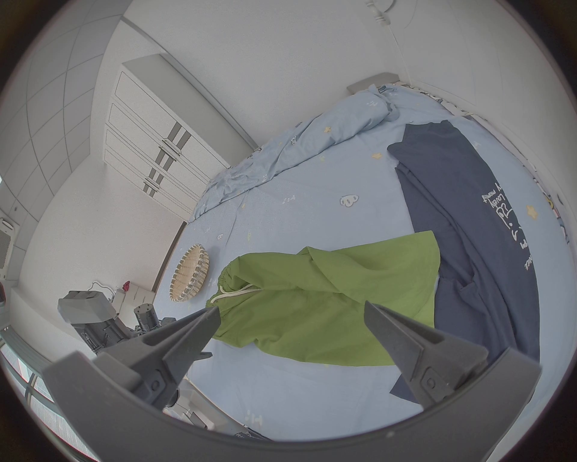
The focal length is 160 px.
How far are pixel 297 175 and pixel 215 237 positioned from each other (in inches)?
19.80

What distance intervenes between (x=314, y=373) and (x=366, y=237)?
0.290m

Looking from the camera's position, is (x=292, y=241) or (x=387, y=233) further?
(x=292, y=241)

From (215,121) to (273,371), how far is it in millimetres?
1864

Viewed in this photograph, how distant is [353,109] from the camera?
52.8 centimetres

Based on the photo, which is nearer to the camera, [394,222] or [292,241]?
[394,222]

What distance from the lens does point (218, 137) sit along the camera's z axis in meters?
1.288

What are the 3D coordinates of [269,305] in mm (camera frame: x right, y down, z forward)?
(-42, 167, 333)

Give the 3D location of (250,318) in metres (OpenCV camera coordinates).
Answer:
(-0.089, 0.206, 0.333)

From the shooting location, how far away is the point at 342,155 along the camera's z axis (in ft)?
1.689

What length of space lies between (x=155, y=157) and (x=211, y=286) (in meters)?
1.710

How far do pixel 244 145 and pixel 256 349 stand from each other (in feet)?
5.957

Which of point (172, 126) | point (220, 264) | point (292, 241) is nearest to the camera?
point (292, 241)

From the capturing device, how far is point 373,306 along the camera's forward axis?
0.078m

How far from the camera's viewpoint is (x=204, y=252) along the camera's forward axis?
60.6 cm

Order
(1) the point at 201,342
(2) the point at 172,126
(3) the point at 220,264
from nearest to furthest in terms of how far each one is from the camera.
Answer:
(1) the point at 201,342 → (3) the point at 220,264 → (2) the point at 172,126

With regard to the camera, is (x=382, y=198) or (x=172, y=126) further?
(x=172, y=126)

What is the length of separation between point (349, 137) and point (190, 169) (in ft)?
5.131

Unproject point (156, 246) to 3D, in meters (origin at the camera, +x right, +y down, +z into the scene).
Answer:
(-2.373, 0.273, 2.287)

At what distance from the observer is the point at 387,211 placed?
1.024 feet

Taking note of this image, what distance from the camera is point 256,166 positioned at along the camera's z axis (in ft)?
2.652

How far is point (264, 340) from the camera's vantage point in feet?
0.945

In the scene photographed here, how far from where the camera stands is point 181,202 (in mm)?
1890
